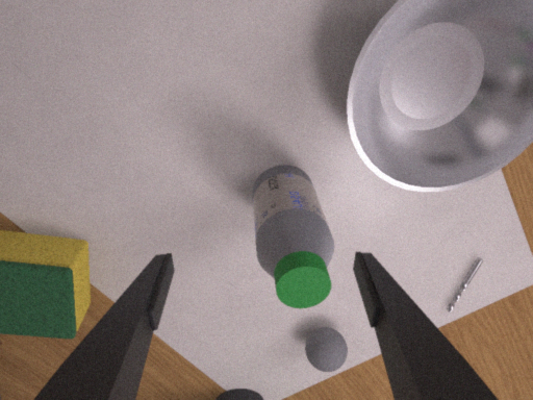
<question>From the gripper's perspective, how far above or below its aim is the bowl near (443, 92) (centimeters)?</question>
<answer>1.6 cm up</answer>
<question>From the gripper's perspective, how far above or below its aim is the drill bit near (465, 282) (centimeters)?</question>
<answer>15.9 cm down</answer>
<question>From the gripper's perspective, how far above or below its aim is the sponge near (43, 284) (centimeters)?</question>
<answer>10.6 cm down</answer>
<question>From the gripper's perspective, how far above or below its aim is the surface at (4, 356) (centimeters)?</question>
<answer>23.0 cm down</answer>
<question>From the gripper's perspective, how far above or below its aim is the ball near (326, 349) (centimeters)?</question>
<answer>20.5 cm down</answer>
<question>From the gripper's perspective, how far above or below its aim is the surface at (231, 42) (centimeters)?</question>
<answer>4.9 cm up</answer>
